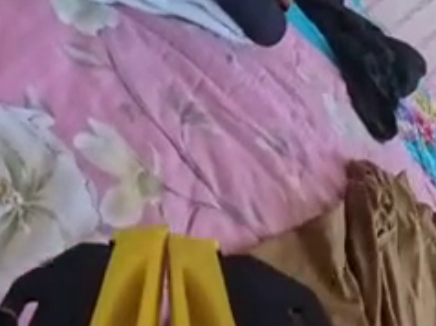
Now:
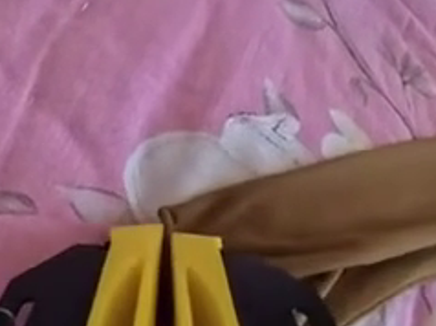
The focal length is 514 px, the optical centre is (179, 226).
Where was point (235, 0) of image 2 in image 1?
[18, 35]
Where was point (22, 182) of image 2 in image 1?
out of view
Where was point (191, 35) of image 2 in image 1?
out of view
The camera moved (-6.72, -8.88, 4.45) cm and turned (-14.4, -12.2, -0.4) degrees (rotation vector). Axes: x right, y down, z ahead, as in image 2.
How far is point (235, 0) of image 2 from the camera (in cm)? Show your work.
Same point in image 1: (18, 35)
Lens distortion: too large to triangulate
Depth by eye ≈ 24.4 cm
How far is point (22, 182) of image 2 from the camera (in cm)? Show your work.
Same point in image 1: out of view, so can't triangulate
Depth by eye ≈ 16.9 cm
